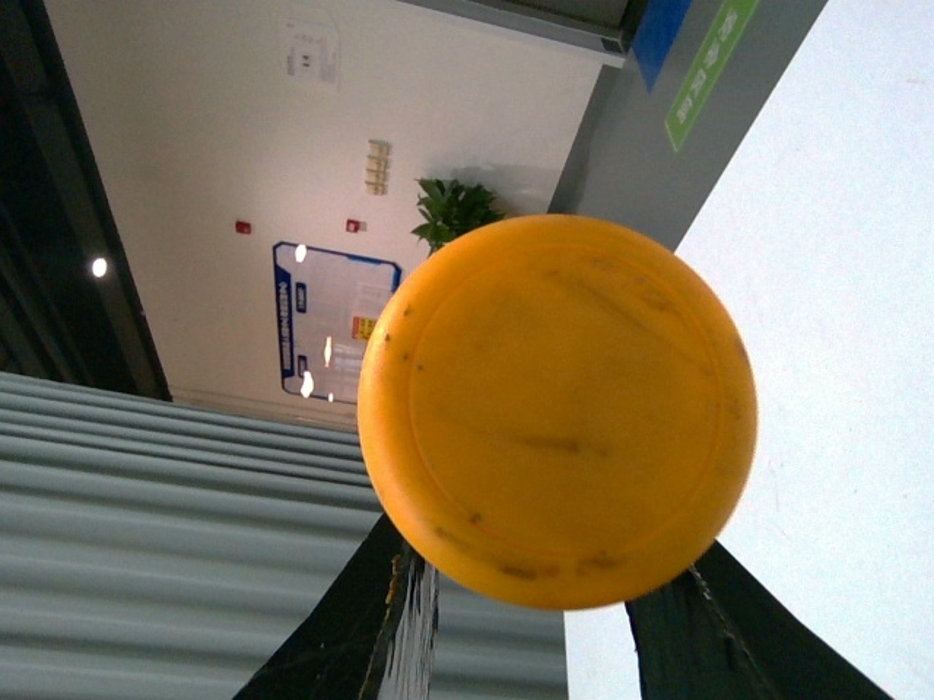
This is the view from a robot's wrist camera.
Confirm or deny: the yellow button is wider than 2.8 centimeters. yes
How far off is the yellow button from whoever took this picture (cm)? 6.5
